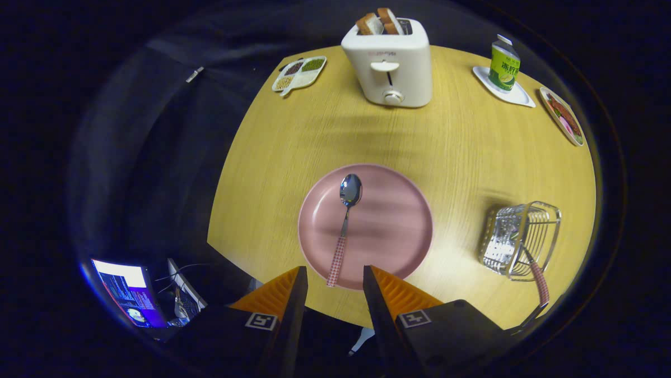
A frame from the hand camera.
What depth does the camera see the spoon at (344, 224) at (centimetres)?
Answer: Around 28.7cm
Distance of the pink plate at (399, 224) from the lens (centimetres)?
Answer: Around 25.8cm
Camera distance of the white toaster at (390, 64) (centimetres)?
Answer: Around 18.9cm
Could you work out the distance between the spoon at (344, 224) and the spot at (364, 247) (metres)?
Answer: Around 0.053m
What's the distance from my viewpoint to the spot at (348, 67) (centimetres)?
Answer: Around 39.5cm
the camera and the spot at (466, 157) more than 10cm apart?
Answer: Yes
